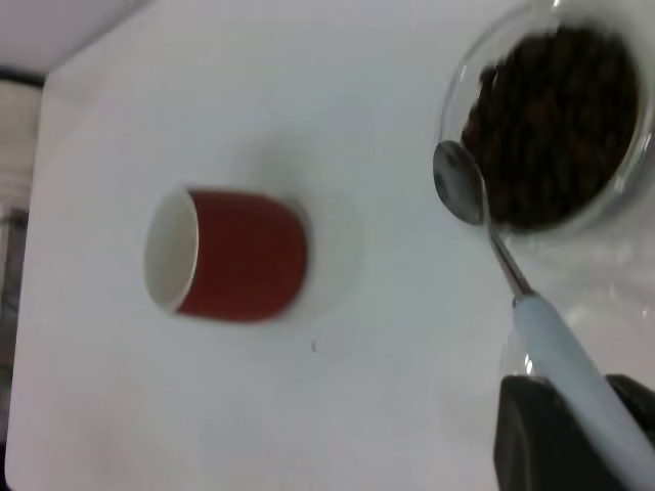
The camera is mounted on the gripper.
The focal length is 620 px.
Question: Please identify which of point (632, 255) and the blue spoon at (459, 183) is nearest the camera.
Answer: The nearer one is the blue spoon at (459, 183).

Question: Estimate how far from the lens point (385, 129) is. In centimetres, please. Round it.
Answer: Depth: 39 centimetres.

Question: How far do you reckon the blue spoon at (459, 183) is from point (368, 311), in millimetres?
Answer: Estimated: 204 millimetres.

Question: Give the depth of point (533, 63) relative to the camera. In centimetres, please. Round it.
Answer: About 24 centimetres from the camera.

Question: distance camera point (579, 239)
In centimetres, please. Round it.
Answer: Roughly 29 centimetres from the viewpoint.

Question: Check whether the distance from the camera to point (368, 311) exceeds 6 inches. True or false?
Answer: True

